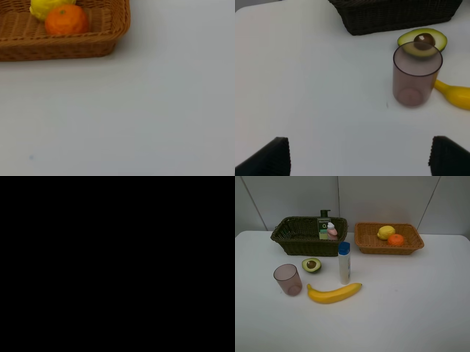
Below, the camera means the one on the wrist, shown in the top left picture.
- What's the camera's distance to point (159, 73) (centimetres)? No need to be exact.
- ~53 cm
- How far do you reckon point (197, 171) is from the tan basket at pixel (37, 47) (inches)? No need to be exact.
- ~12 in
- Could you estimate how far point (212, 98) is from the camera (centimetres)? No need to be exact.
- ~48 cm
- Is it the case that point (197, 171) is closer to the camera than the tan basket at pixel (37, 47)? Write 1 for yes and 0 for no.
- 1
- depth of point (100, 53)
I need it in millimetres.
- ~555 mm
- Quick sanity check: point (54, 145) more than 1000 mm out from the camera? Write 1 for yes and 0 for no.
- 0
